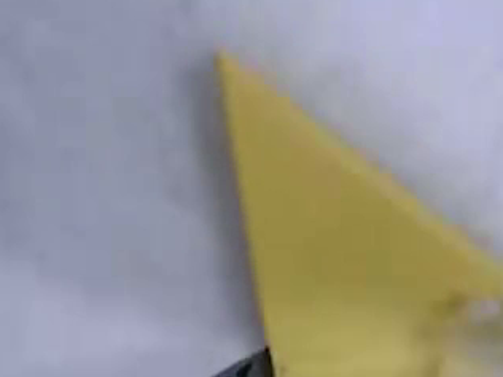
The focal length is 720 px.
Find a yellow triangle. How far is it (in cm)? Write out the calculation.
Position in the image: (363, 274)
Edge pixels: (260, 306), (502, 264)
Size in pixels = sqrt((502 - 260)^2 + (306 - 264)^2) = 246 px
Real size: about 4.2 cm
Distance from the camera = focal length * real size / size in pixels = 720 * 4.2 / 246 = 12.3 cm
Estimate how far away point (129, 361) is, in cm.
13.3
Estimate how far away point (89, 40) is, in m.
0.11
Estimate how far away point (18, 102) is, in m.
0.11
